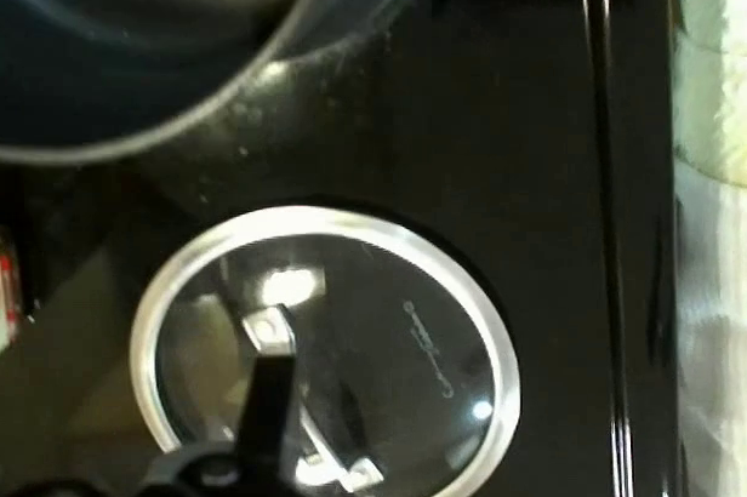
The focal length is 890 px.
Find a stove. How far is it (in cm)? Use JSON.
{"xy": [462, 125], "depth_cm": 34.7}
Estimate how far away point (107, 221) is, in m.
0.387
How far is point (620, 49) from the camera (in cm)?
32.3
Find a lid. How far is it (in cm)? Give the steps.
Location: (317, 283)
Edge pixels: (147, 290), (517, 417)
Size in pixels = √((517 - 147)² + (417 - 290)²) = 391 px
Physical size ≈ 17.5 cm
Depth = focal length · physical size / size in pixels = 890 · 17.5 / 391 = 39.8 cm
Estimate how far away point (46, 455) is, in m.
0.454
